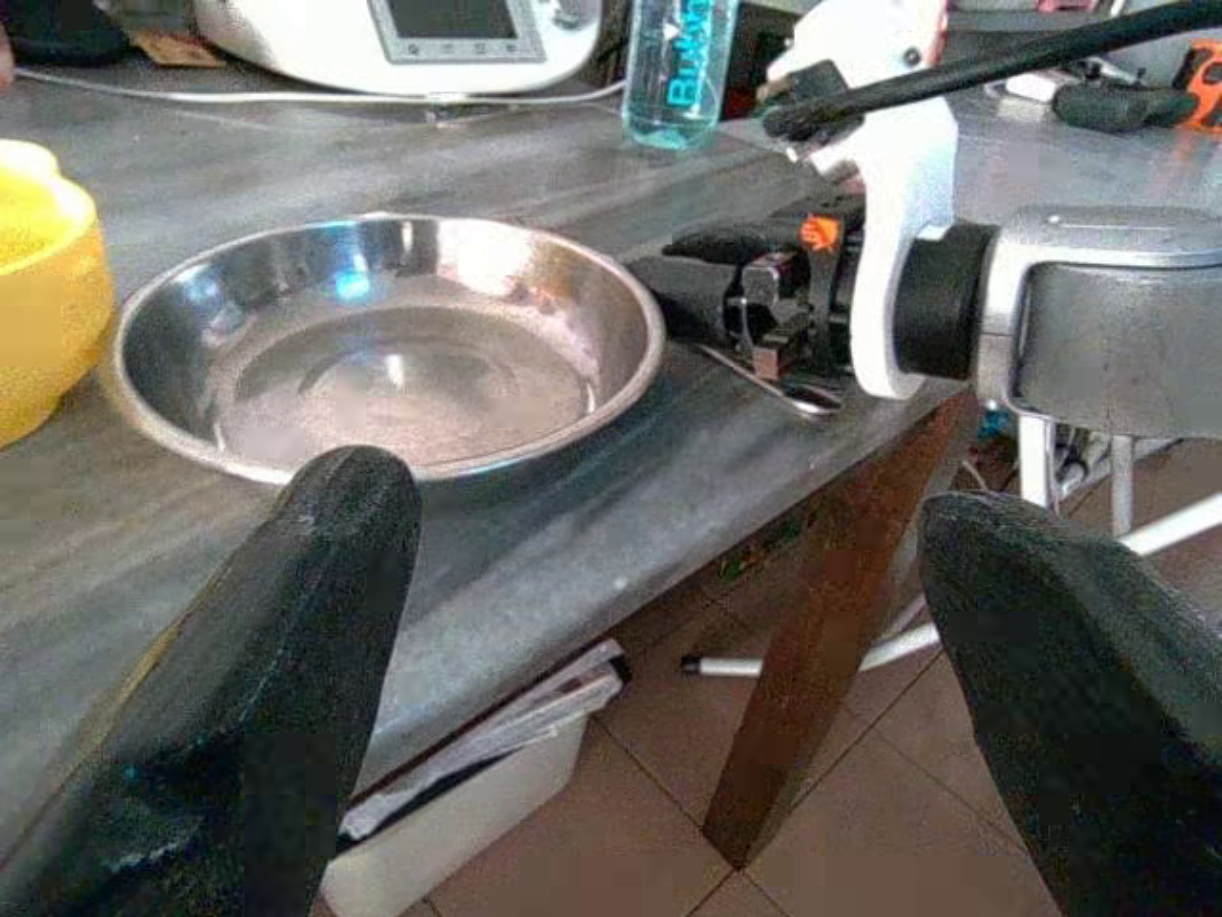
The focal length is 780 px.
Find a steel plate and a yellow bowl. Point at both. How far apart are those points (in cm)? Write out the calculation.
Steel plate: at (384, 344), depth: about 27.2 cm
Yellow bowl: at (41, 287), depth: about 19.0 cm
Gap across the image: about 6.0 cm
Depth gap = 27.2 - 19.0 = 8.2 cm
Total distance = sqrt(gap across the image^2 + depth gap^2) = sqrt(6.0^2 + 8.2^2) = 10.2 cm
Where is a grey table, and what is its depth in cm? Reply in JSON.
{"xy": [571, 516], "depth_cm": 22.2}
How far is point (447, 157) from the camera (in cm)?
47.2
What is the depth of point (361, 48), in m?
0.51
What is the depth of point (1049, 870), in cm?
7.5
